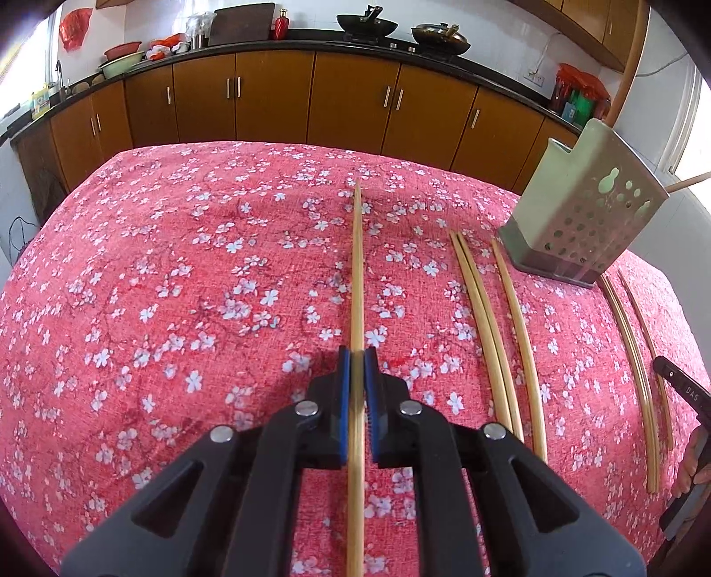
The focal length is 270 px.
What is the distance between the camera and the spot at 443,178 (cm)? 27.3 cm.
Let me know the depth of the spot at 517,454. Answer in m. 0.051 m.
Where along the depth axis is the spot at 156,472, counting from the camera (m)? 0.074 m.
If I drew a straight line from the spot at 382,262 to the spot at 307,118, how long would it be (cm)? 125.2 cm.
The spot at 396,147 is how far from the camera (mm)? 1219 mm.
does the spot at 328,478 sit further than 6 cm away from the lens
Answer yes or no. Yes.
